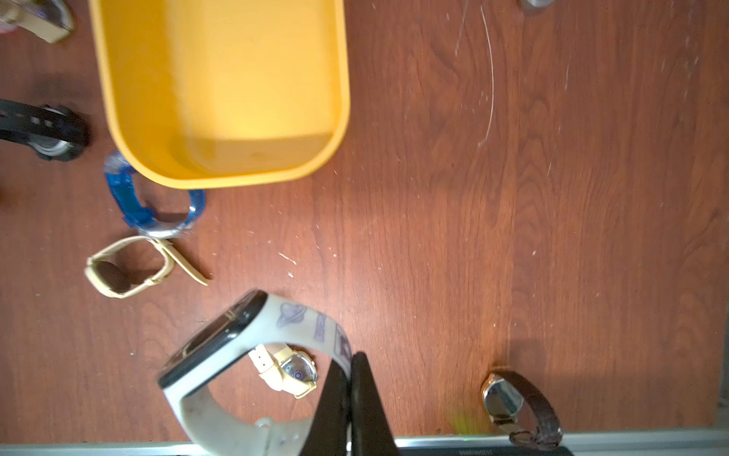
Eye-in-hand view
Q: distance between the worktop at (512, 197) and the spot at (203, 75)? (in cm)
31.2 cm
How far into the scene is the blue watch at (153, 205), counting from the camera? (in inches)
9.4 in
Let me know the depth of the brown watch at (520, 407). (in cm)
26.3 cm
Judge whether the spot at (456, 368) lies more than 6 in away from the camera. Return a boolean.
true
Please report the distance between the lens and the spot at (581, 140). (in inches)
10.1 in
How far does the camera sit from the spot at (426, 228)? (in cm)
25.4 cm
